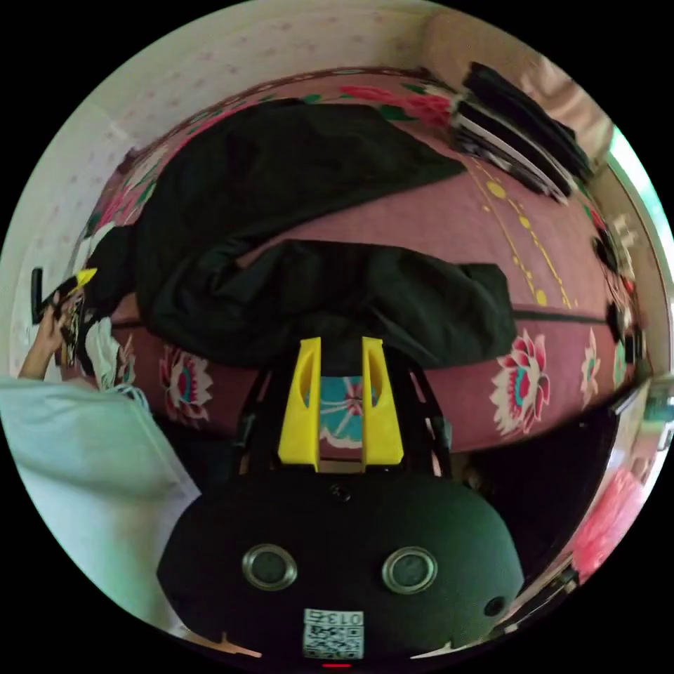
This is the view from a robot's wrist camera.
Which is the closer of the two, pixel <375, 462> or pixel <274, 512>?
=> pixel <274, 512>
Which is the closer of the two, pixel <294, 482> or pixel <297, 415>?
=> pixel <294, 482>
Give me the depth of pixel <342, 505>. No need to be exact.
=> approximately 42mm
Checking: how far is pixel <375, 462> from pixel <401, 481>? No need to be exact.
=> approximately 14mm
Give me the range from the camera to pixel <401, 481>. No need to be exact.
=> approximately 47mm
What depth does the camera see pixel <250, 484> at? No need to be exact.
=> approximately 46mm
